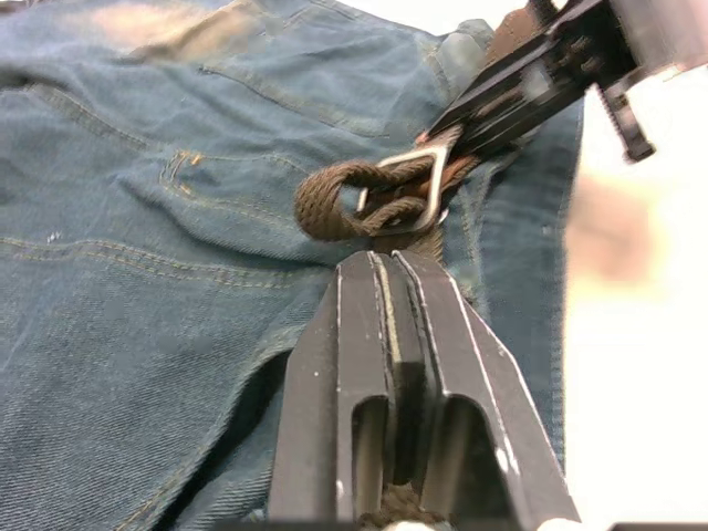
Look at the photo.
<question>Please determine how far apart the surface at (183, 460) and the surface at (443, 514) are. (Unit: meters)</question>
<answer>0.115 m</answer>
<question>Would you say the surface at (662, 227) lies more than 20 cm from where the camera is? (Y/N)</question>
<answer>Y</answer>
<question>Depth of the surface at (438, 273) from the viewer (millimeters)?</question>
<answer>76 mm</answer>
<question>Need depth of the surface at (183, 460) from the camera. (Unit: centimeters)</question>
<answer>15.0 cm</answer>
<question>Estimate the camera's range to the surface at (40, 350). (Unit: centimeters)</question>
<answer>17.7 cm</answer>
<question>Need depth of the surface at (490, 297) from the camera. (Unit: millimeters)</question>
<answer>200 mm</answer>
